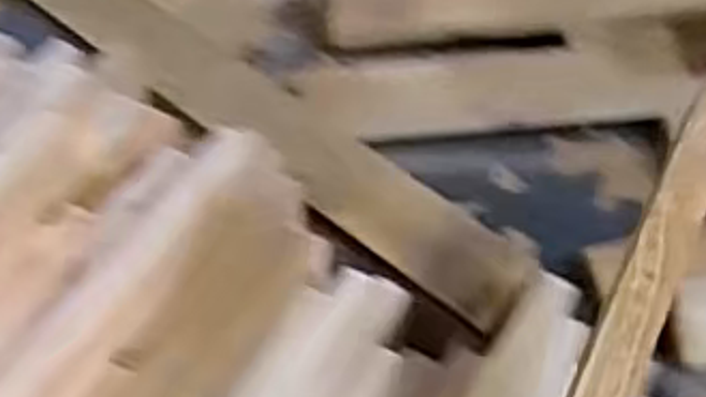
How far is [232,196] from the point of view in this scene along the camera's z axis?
2.224ft

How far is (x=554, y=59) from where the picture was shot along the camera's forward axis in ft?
2.80

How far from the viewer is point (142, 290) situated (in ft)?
2.08

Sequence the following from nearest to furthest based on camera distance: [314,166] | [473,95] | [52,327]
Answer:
1. [52,327]
2. [314,166]
3. [473,95]

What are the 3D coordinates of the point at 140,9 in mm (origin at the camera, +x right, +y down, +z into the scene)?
(-149, -133, 853)

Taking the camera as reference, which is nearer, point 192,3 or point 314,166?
point 314,166

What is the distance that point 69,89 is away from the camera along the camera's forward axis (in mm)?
694

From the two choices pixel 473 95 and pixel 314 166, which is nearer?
pixel 314 166

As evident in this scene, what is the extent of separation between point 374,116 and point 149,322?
0.25 metres

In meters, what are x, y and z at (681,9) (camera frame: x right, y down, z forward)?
(0.219, -0.126, 0.854)

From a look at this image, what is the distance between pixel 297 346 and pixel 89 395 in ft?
0.38

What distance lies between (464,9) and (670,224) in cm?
43.8

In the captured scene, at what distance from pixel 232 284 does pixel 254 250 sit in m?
0.02

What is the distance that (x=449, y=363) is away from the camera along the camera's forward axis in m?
0.65

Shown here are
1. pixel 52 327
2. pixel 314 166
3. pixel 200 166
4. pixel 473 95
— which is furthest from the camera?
pixel 473 95

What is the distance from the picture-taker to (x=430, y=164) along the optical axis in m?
0.80

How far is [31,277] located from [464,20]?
387 mm

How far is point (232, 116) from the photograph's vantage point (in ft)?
2.58

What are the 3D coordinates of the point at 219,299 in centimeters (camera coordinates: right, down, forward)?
(-7.1, 5.4, 65.0)

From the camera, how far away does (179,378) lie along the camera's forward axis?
0.63 m

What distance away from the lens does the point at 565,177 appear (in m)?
0.83

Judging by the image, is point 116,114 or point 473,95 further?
point 473,95

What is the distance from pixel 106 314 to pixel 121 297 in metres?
0.01
